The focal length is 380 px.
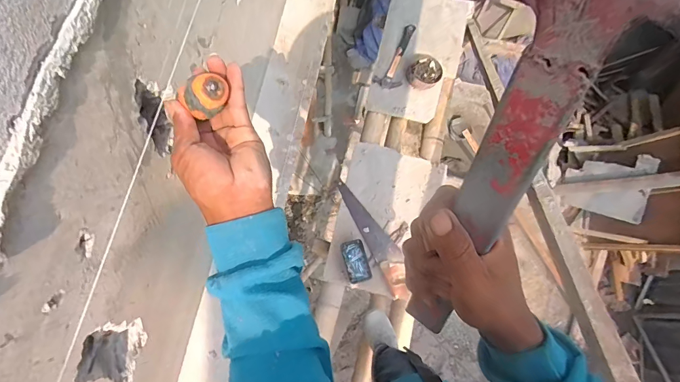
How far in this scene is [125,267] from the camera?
1.270ft

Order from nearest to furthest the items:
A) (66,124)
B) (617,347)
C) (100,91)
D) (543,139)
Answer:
(543,139) → (66,124) → (100,91) → (617,347)

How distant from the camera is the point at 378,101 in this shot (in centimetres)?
154.4

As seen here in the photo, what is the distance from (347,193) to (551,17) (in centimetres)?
120.6

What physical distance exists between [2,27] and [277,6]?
53.1cm

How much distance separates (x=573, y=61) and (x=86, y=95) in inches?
13.06

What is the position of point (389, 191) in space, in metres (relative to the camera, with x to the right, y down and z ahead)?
(0.184, 0.004, 1.394)

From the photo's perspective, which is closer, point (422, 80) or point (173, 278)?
point (173, 278)

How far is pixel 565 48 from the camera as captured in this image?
0.558 feet

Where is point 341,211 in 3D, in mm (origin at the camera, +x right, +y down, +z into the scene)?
(6, 75, 1358)

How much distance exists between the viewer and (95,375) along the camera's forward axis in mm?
370

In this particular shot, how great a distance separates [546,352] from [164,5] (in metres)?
0.453

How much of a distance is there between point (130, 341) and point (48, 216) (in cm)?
21.2

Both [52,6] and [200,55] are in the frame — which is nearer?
[52,6]

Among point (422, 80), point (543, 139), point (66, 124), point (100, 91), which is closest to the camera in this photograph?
point (543, 139)

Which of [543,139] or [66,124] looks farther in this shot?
[66,124]

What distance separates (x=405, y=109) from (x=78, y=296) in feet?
4.459

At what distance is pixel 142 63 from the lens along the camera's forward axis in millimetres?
355

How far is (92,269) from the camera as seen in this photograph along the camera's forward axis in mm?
338

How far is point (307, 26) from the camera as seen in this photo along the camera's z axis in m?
0.741

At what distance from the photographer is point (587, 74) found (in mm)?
171

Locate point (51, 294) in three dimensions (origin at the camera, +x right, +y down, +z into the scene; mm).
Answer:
(-229, 82, 298)

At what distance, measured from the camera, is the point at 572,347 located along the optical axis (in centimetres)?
30.2
